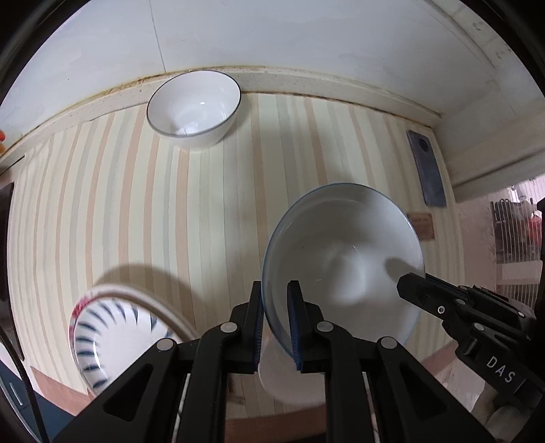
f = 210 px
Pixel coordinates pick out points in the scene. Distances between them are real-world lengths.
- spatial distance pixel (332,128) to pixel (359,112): 8.2 centimetres.
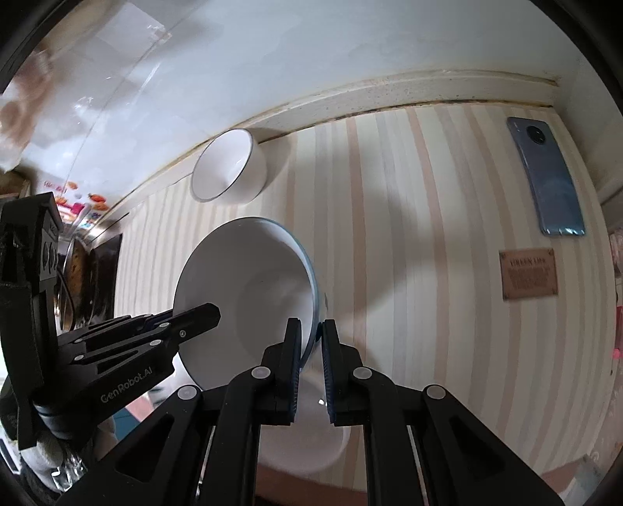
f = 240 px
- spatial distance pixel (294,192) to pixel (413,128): 16.8 centimetres.
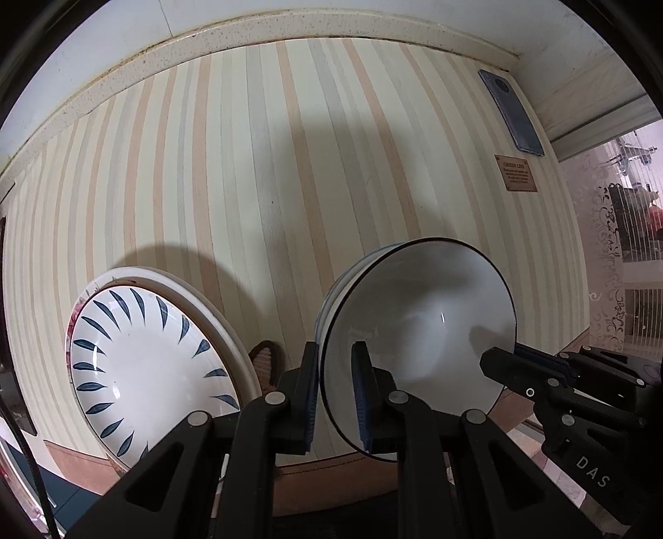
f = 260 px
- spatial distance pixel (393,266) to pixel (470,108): 27.0 centimetres.
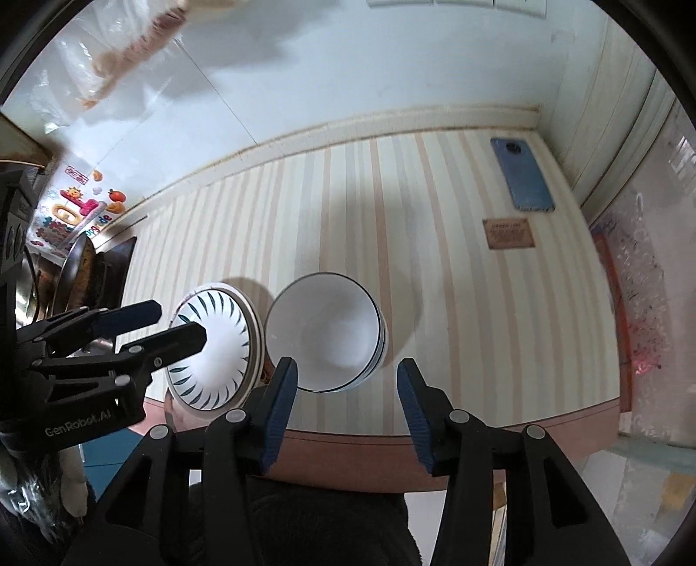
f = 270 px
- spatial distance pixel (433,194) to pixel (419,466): 36.2 centimetres.
